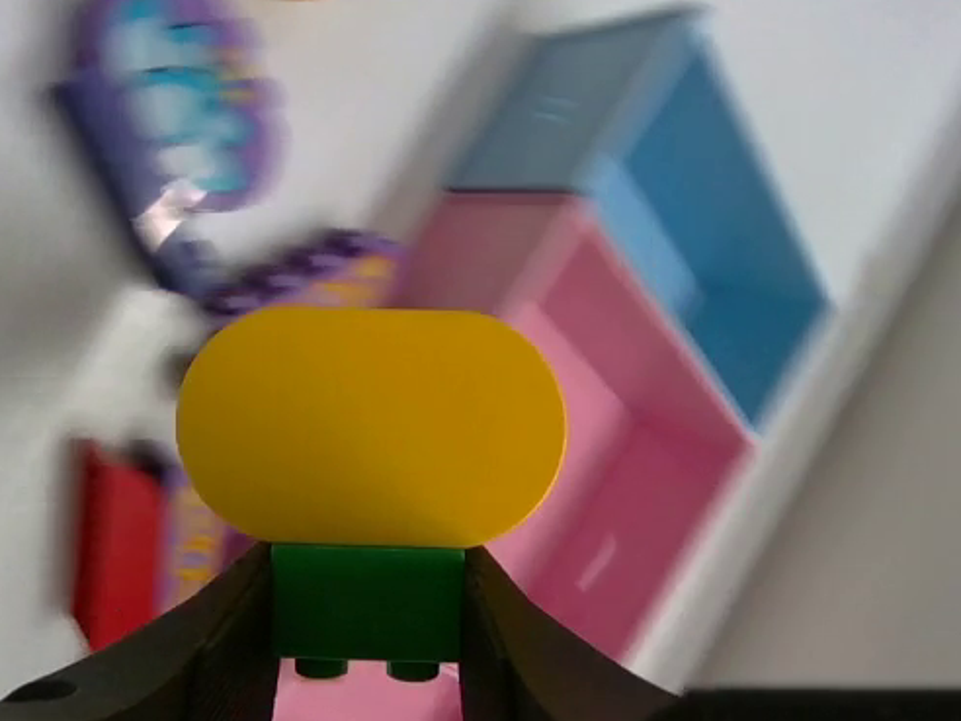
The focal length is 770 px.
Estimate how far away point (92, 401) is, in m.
0.244
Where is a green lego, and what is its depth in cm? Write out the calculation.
Location: (348, 602)
Opposite edges: (365, 660), (368, 548)
Size in the image = sqrt((368 - 365)^2 + (660 - 548)^2) = 112 px
Real size: about 1.9 cm
Distance = focal length * real size / size in the image = 770 * 1.9 / 112 = 13.1 cm
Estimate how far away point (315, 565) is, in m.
0.125
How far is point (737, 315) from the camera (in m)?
0.377
